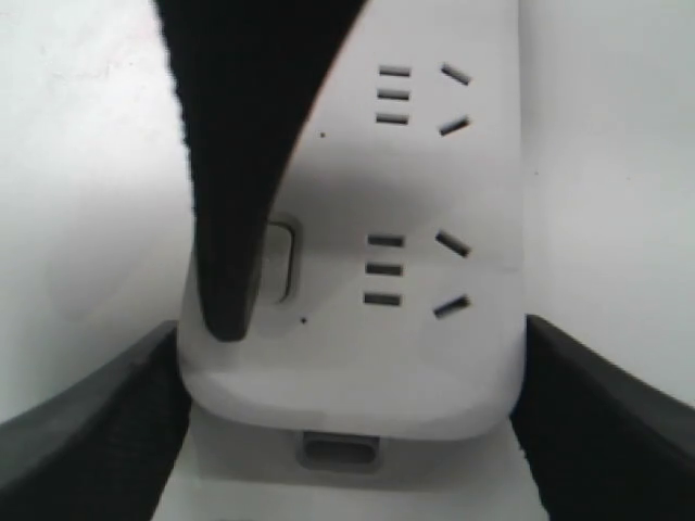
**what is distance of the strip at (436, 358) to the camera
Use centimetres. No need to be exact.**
Approximately 10 cm.

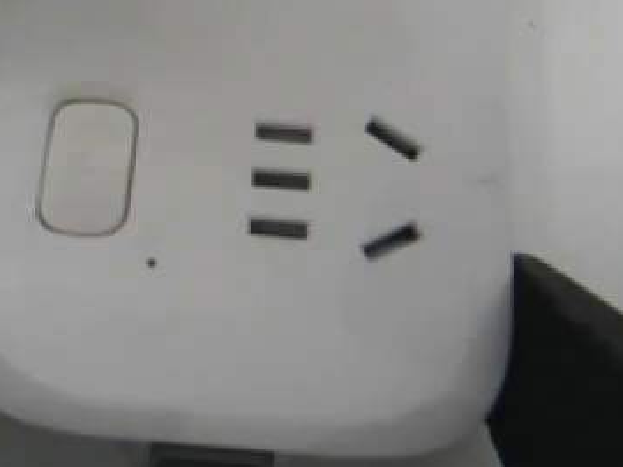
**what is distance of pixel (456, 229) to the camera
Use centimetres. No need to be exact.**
Approximately 10 cm.

